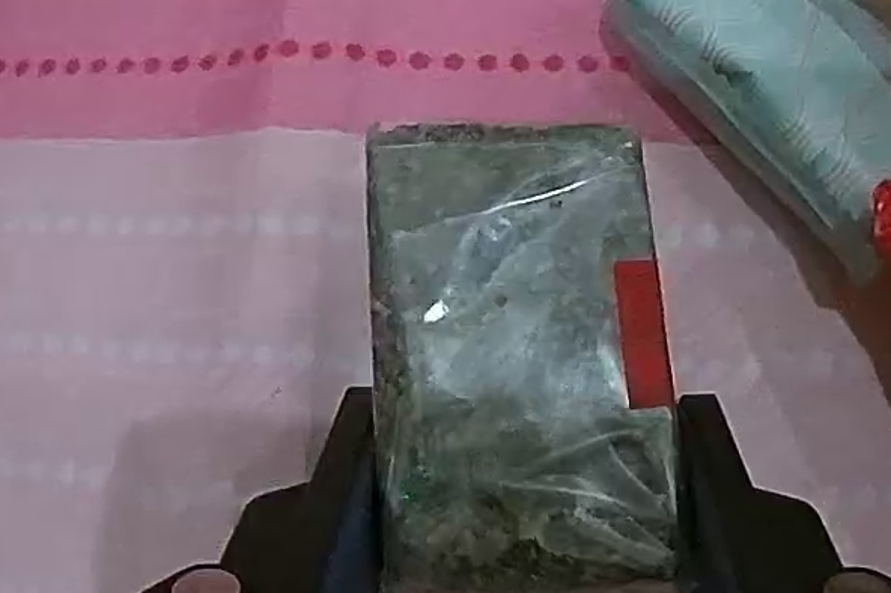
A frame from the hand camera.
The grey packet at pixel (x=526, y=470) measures 3.3 centimetres across.
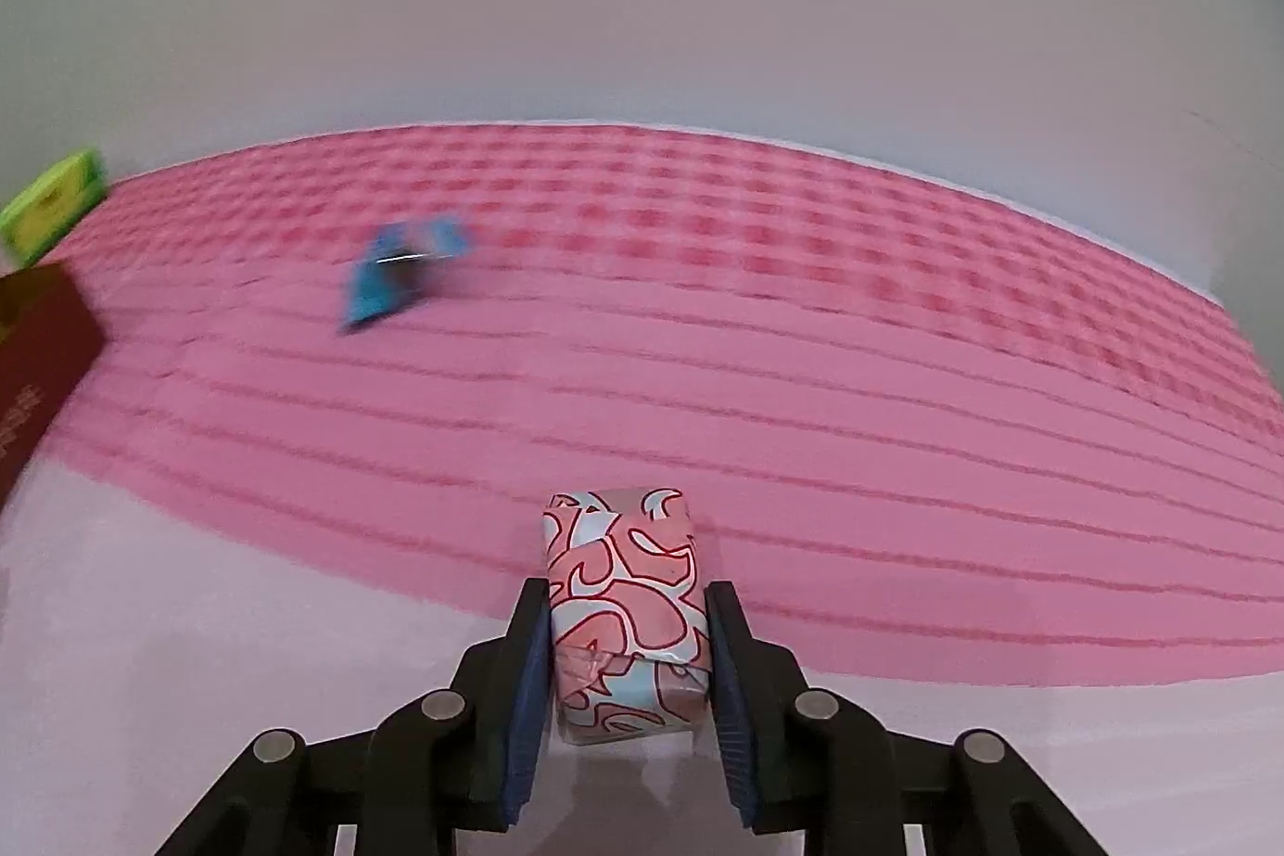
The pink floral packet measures 2.9 centimetres across.
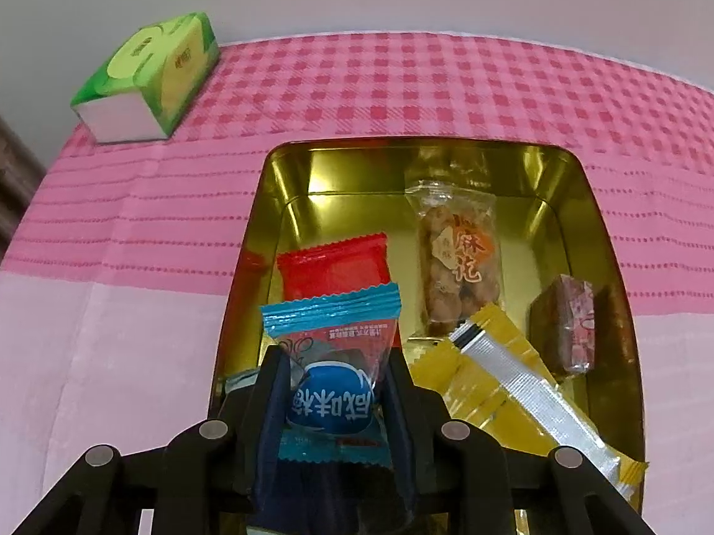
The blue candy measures 2.3 centimetres across.
